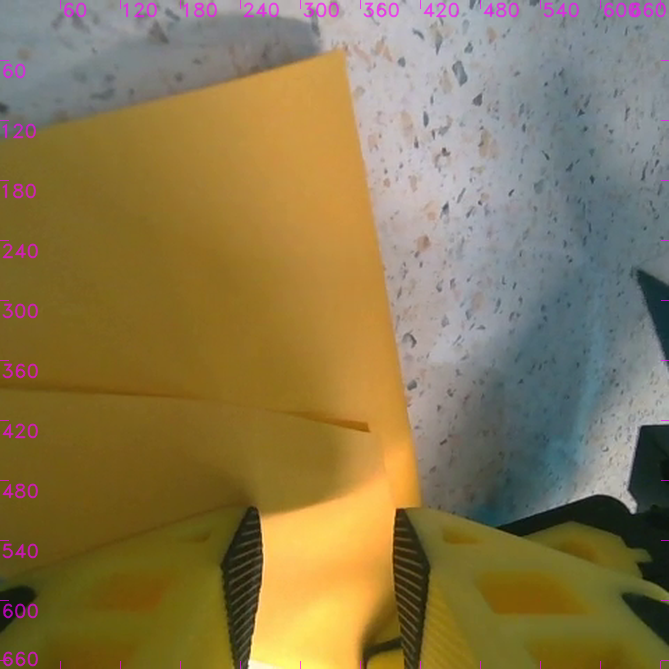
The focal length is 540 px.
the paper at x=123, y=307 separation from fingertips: 5.2 centimeters.
